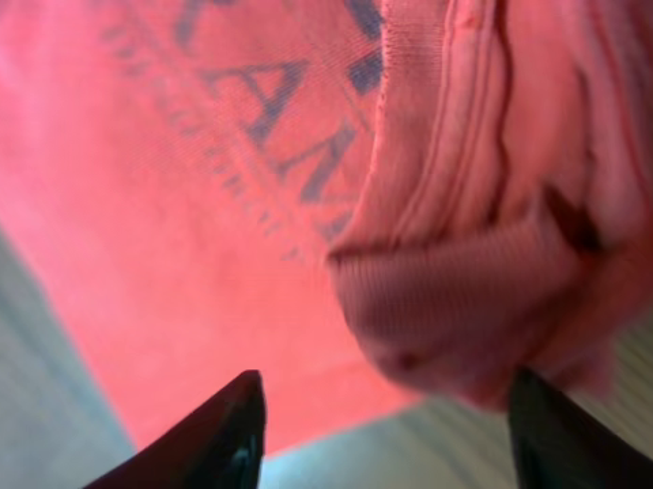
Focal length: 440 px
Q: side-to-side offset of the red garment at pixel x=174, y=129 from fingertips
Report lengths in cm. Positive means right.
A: -8
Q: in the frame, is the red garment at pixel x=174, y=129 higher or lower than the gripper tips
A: higher
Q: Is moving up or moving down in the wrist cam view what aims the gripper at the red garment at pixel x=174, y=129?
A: up
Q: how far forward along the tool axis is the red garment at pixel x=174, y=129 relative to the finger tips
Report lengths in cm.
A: 9
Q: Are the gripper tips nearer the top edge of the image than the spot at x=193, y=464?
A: yes
